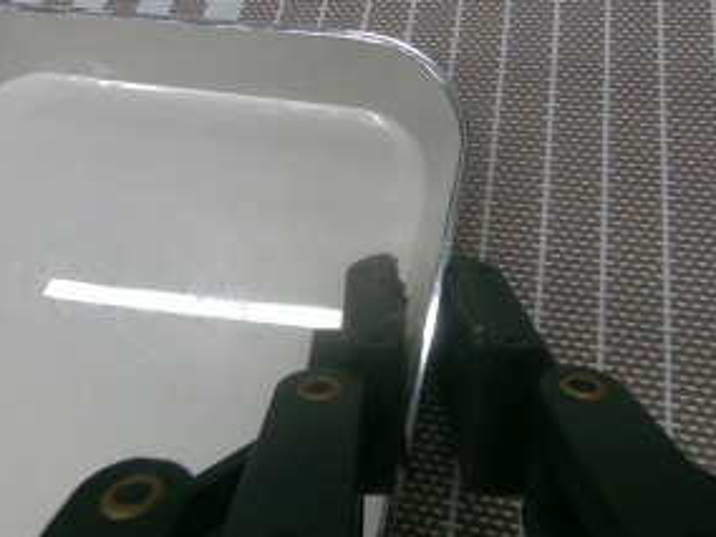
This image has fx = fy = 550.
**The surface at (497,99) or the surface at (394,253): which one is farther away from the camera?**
the surface at (497,99)

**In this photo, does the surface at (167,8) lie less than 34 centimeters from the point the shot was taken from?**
yes

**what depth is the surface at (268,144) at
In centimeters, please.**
13.1 centimeters

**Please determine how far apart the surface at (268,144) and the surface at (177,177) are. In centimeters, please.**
2.3 centimeters

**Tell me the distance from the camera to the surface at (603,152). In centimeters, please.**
12.9 centimeters

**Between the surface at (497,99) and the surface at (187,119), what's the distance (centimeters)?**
7.9 centimeters

